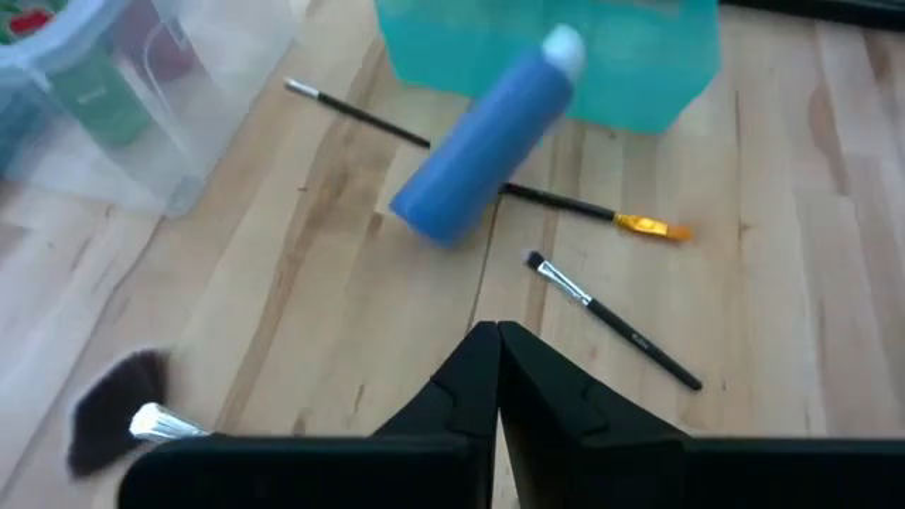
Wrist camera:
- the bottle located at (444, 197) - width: 0.046 metres
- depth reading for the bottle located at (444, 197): 0.280 metres
